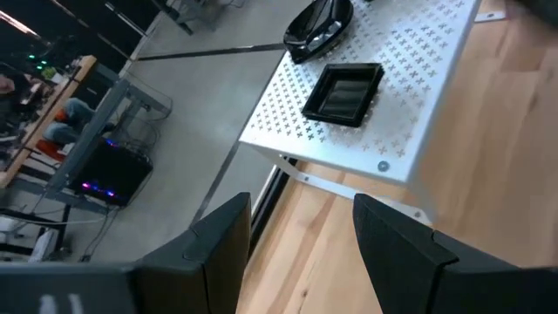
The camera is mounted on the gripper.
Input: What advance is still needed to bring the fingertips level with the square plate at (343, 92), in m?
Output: 0.186
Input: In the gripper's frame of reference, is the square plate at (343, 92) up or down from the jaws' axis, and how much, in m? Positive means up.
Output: 0.022
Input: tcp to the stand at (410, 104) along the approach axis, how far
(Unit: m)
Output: 0.154
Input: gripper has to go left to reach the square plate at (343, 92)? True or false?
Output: False
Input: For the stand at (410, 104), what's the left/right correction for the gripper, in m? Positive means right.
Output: 0.104
